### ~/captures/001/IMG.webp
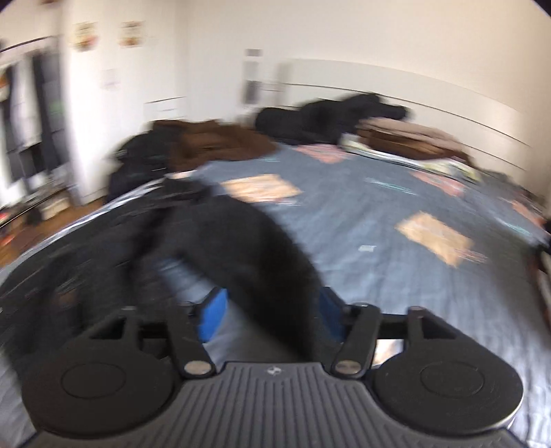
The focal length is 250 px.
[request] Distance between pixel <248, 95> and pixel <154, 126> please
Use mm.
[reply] 892 millimeters.
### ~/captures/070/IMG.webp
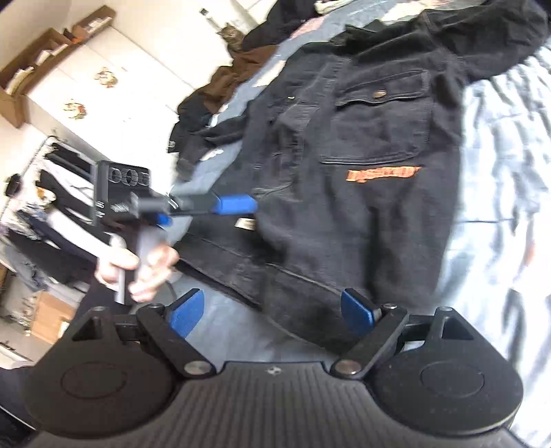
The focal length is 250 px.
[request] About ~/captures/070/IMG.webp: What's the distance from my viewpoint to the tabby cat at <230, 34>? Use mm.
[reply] 1305 millimeters.
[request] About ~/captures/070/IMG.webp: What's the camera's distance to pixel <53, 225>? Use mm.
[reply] 1611 millimeters.
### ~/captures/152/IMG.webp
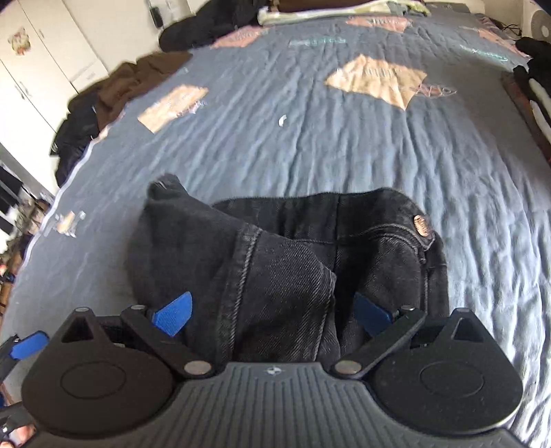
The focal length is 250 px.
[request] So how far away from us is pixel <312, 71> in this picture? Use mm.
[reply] 491 millimeters.
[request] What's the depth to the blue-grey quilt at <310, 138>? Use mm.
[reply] 370 millimeters.
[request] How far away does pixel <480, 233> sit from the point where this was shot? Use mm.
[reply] 221 millimeters.
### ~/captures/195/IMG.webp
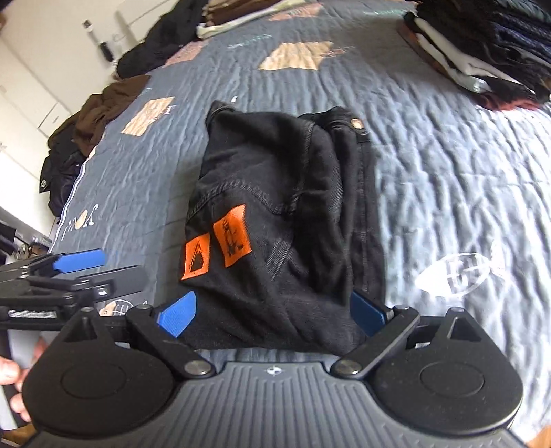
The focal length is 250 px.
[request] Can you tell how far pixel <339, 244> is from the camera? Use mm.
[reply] 218 millimeters.
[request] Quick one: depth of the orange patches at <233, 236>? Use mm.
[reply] 243 millimeters.
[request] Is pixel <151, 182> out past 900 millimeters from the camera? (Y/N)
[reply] N.
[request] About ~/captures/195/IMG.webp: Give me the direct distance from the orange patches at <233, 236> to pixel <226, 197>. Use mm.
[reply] 47 millimeters.
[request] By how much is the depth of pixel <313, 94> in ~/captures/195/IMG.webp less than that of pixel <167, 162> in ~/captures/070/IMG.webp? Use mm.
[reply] 1599 millimeters.
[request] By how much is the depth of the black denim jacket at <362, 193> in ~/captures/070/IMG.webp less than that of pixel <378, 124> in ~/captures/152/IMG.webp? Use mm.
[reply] 96 millimeters.
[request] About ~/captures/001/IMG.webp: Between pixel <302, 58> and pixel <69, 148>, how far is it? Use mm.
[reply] 1739 millimeters.
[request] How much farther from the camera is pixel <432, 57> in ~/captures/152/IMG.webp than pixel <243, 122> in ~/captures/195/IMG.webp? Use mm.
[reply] 106 millimeters.
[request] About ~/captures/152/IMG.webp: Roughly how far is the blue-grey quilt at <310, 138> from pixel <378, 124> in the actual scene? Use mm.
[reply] 112 millimeters.
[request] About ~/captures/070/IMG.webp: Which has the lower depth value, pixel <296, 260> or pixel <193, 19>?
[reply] Pixel <296, 260>.
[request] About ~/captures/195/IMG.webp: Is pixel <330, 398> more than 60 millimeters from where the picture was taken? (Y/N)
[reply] N.
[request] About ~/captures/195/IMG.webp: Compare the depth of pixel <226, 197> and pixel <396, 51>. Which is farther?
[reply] Pixel <396, 51>.
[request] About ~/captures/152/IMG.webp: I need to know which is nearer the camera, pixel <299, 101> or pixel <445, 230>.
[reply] Pixel <445, 230>.
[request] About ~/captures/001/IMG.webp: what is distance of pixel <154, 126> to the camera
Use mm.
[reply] 1145 millimeters.
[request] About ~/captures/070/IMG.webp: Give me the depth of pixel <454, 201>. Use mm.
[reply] 177 millimeters.
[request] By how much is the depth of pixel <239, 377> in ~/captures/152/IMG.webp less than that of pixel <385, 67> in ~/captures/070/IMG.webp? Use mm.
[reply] 278 millimeters.
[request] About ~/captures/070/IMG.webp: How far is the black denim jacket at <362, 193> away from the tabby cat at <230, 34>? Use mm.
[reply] 1676 millimeters.
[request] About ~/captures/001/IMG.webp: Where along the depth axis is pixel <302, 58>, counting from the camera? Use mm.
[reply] 1442 millimeters.
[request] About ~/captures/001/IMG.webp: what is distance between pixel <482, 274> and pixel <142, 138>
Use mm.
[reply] 1434 millimeters.
